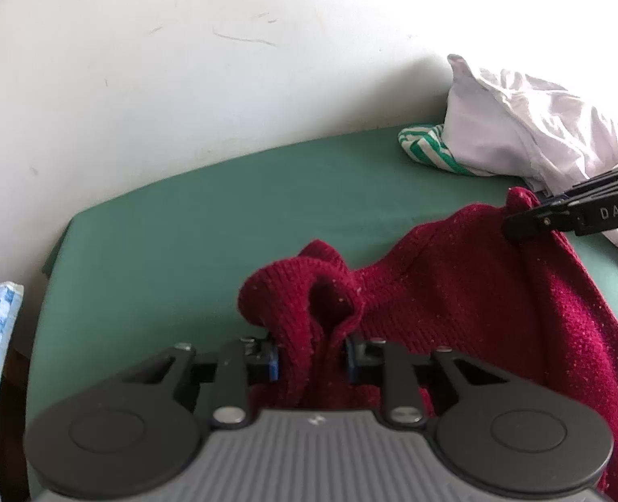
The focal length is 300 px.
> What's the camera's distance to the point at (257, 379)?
Depth: 9.2 centimeters.
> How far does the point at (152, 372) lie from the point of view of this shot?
About 7.4 centimeters from the camera.
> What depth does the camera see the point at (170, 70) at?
Depth: 22.3 centimeters.
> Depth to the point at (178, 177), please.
29.6 centimeters or so.
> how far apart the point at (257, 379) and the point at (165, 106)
Estimated: 27.0 centimeters.
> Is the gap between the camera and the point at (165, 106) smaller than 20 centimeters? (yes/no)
no
